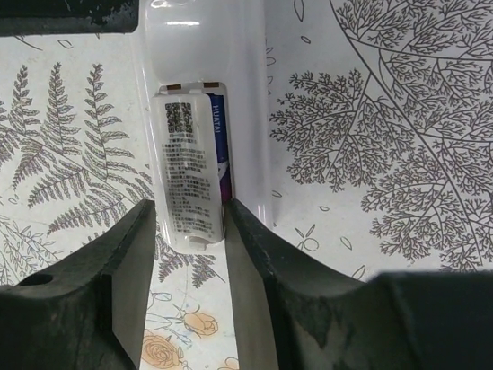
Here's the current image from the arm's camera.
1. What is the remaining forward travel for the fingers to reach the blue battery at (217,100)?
0.016 meters
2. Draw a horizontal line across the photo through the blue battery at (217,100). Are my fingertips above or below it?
below
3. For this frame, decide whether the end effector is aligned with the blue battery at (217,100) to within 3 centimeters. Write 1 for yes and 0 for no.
0
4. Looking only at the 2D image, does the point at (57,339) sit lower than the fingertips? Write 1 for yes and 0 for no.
1
